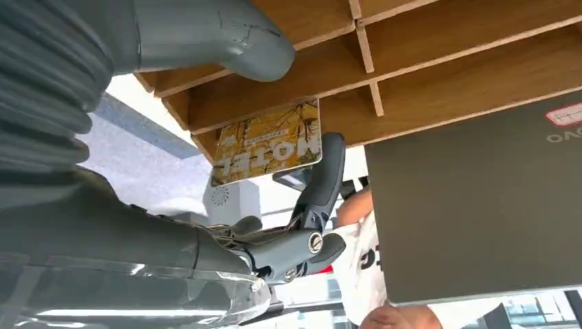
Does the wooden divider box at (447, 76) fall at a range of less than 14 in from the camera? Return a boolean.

true

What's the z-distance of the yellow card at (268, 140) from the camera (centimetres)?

about 14 cm

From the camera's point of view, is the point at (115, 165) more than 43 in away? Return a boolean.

true

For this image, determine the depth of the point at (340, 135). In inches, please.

about 6 in

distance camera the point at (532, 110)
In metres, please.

about 0.26 m

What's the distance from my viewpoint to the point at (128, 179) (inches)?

about 89 in

